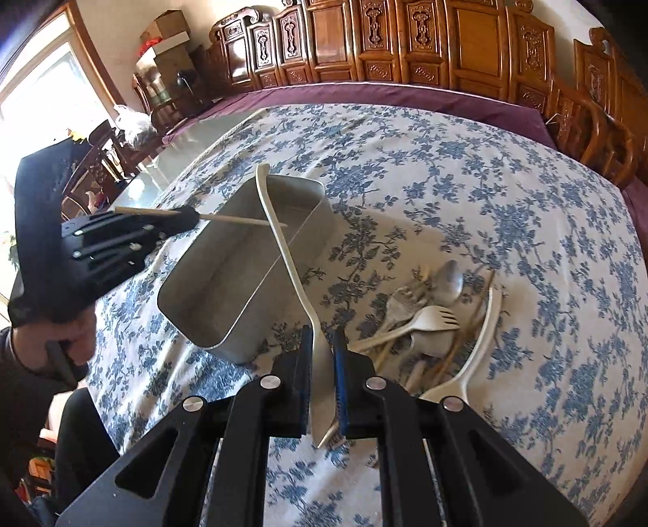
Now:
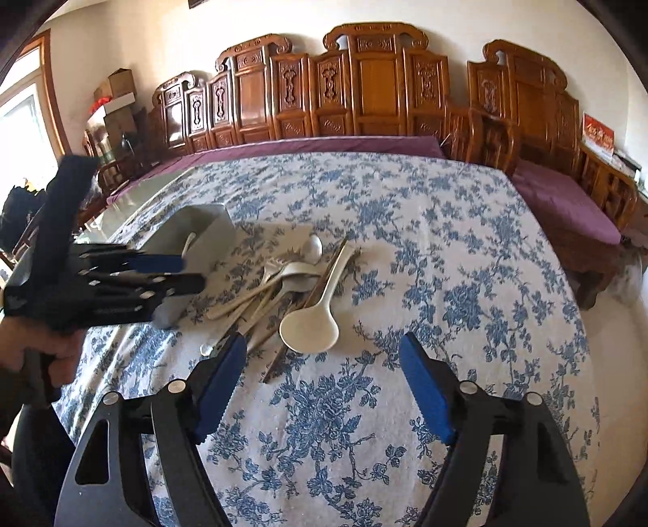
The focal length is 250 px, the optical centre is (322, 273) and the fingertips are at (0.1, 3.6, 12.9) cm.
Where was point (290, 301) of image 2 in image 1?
[415, 360]
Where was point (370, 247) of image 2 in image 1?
[513, 288]
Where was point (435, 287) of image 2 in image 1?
[566, 364]
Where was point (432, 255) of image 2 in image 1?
[570, 313]
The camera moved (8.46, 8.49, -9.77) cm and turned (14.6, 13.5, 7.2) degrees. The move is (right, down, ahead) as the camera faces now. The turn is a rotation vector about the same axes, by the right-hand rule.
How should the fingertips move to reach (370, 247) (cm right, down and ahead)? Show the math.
Same point in image 1: (513, 288)
Lens distortion: noticeable, but triangulation still works here
Corrected for the turn = (513, 288) rotated by (-14.6, -13.5, -7.2) degrees = (441, 329)
Parallax in y = 329 − 247 = 82 px
Pixels from centre = 329 − 273 = 56 px
Depth = (focal length × move down − pixels from centre × move ahead) ÷ parallax = (250 × 8.49 − 56 × (-9.77)) ÷ 82 = (2122.5 − (-547.12)) ÷ 82 = 2669.62 ÷ 82 = 32.6 cm
Right of the camera ≈ 6.4 cm
Down from the camera ≈ -3.5 cm
From the fingertips = (right, down, depth) − fingertips = (6.4, -3.5, 32.6) − (0.1, 3.6, 12.9) = (6.3, -7.1, 19.7) cm
Would closing now pinch that exact spot? no
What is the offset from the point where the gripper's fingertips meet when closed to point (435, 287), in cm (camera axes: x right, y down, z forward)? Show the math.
Same point in image 1: (566, 364)
Lens distortion: too large to triangulate
Depth by eye ≈ 27.0 cm
Right of the camera ≈ 13.1 cm
Down from the camera ≈ 1.6 cm
From the fingertips = (right, down, depth) − fingertips = (13.1, 1.6, 27.0) − (0.1, 3.6, 12.9) = (13.0, -2.0, 14.1) cm
Would closing now pinch that exact spot? no
